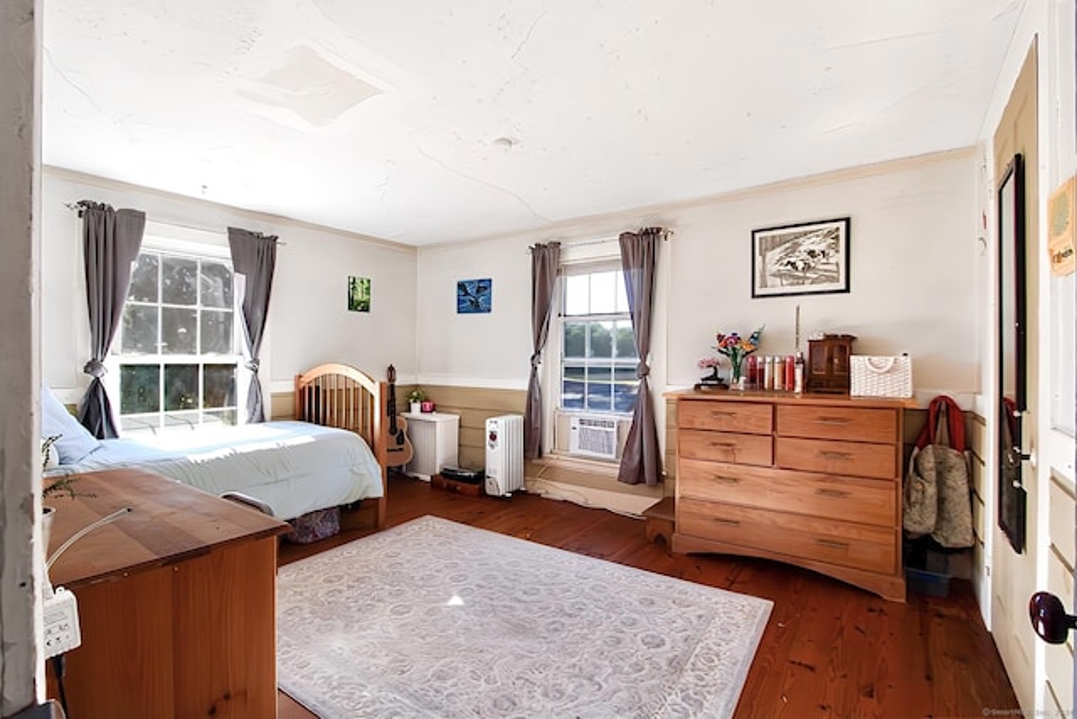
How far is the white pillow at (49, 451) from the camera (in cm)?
249.4
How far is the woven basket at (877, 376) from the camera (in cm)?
267.8
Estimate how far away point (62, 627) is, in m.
0.819
